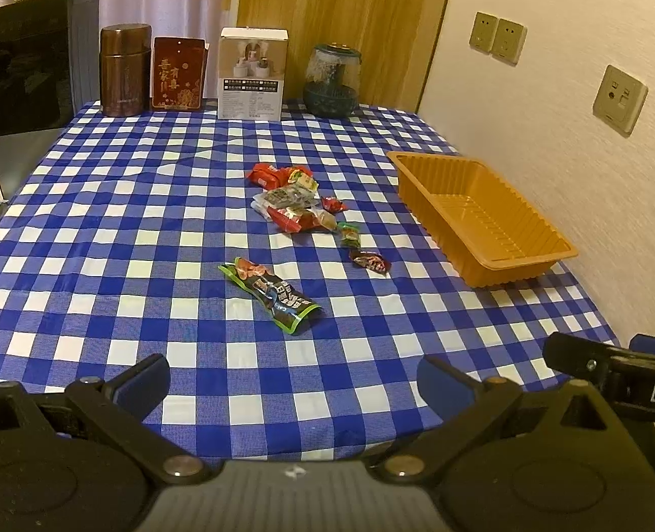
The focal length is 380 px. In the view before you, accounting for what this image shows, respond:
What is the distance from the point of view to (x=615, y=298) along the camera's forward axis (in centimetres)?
45.7

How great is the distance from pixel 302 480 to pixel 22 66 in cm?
111.1

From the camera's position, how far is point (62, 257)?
36.1 centimetres

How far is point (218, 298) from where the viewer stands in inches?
14.76

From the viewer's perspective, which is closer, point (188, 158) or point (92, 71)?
point (188, 158)

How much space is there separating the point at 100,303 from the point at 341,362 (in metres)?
0.25

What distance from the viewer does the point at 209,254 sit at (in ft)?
1.39

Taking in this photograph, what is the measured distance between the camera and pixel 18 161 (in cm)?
78.4

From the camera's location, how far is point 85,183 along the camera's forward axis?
1.547 ft

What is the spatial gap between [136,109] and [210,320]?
22.72 inches

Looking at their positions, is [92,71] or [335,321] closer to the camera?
[335,321]

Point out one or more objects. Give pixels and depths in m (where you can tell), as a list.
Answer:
- orange plastic tray [482, 214]: 0.618 m
- white box [252, 74]: 0.675 m
- green-and-black packet [271, 295]: 0.373 m
- red box [179, 74]: 0.663 m
- dark glass jar [333, 79]
- brown canister [124, 69]: 0.606 m

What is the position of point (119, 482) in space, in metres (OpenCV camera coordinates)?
(-0.034, 0.037, 0.049)

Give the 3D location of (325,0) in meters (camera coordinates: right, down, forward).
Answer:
(0.009, -0.608, 0.714)

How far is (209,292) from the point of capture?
0.38m

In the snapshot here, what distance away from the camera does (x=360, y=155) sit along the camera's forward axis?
2.283ft

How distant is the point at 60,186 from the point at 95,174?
0.06m

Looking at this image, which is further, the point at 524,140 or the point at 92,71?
the point at 92,71
